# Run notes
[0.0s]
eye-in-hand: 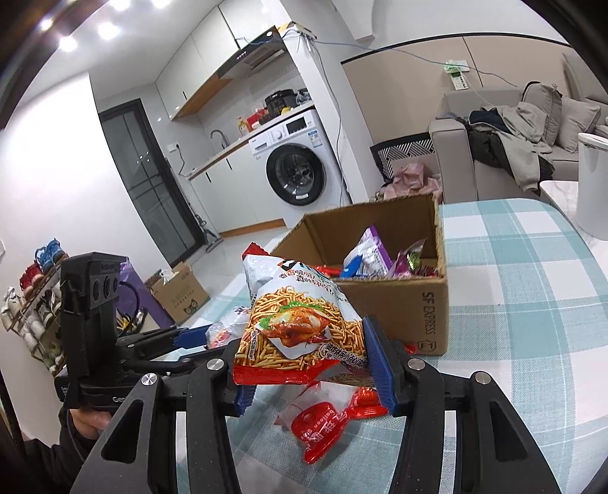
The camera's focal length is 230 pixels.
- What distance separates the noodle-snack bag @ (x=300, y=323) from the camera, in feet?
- 0.3 feet
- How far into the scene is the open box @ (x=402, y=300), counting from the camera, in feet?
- 0.6 feet
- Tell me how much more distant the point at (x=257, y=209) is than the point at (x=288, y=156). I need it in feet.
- 1.9 feet
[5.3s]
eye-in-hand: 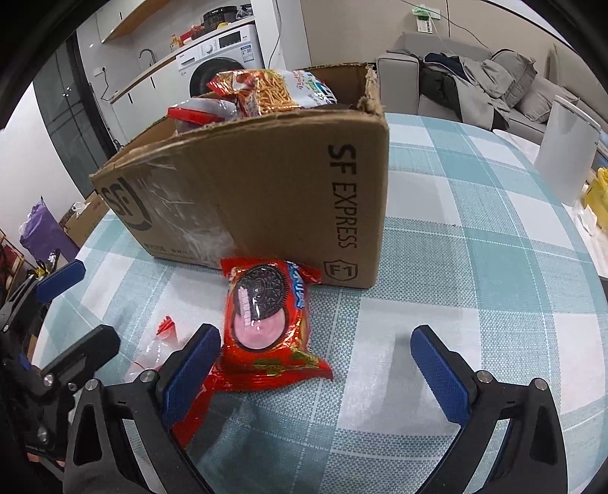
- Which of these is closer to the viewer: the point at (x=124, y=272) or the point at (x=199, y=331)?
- the point at (x=199, y=331)
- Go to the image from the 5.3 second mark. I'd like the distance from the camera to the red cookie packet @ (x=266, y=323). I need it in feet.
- 0.4 feet
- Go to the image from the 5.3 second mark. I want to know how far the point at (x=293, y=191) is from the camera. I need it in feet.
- 0.3 feet
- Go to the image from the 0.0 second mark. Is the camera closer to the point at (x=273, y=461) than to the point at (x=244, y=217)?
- yes
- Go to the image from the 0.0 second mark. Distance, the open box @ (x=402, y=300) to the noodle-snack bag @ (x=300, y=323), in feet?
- 0.4 feet
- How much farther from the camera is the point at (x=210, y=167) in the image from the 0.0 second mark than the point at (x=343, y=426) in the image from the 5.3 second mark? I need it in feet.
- 7.0 feet
